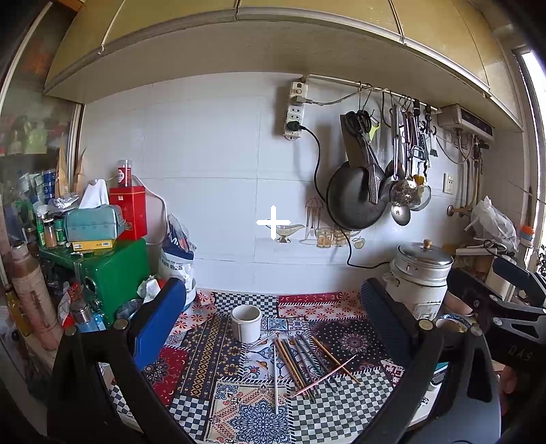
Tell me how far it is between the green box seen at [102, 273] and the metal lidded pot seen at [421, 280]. 37.8 inches
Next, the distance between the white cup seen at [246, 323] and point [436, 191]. 35.5 inches
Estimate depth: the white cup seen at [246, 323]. 20.9 inches
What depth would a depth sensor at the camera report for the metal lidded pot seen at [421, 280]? 20.7 inches
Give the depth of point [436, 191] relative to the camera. 27.8 inches
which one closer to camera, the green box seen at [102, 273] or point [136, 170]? the green box seen at [102, 273]
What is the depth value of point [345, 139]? 23.7 inches
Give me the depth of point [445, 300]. 24.1 inches
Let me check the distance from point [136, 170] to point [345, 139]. 30.1 inches
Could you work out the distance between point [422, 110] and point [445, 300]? 30.5 inches
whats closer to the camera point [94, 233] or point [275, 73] point [94, 233]
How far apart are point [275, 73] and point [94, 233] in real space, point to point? 32.1 inches
